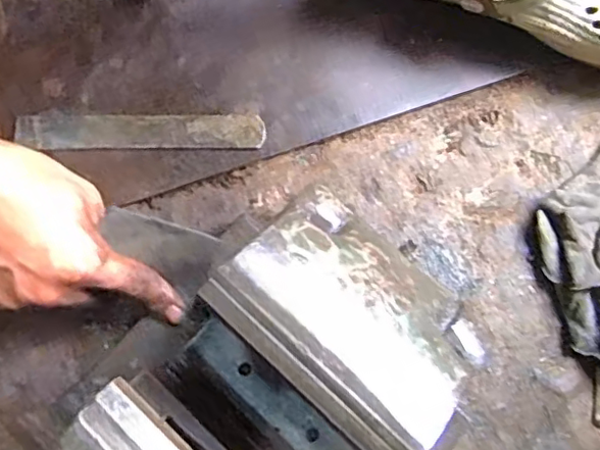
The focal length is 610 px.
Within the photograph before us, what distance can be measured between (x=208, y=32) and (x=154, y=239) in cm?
16.5

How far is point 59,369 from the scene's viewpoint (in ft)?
1.371

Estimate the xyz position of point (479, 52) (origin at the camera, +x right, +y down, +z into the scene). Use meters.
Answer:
(0.130, -0.125, 0.427)

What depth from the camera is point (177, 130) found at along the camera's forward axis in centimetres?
42.6

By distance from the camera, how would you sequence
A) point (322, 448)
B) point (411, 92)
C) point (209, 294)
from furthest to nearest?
point (411, 92) > point (322, 448) > point (209, 294)

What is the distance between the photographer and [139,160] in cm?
42.7

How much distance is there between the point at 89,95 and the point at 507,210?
300 millimetres

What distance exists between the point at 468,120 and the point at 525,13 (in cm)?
8.4

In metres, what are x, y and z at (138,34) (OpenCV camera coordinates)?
(-0.116, -0.139, 0.447)

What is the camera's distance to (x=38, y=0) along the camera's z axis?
18.04 inches

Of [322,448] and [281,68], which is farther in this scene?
[281,68]

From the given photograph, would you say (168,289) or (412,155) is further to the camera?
(412,155)

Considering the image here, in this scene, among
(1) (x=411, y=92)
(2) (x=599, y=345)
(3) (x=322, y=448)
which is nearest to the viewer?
(3) (x=322, y=448)

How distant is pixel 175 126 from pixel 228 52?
6.7cm

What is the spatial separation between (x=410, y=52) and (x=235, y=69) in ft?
0.419

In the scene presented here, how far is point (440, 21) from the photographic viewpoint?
442 mm

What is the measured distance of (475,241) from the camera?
0.411 metres

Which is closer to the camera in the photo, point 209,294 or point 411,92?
point 209,294

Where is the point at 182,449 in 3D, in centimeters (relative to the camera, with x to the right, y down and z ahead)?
(-4.2, 8.1, 23.7)

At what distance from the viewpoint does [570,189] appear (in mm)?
399

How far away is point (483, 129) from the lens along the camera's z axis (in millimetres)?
424

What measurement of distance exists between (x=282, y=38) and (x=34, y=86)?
0.175m

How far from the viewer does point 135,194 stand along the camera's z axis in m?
0.425
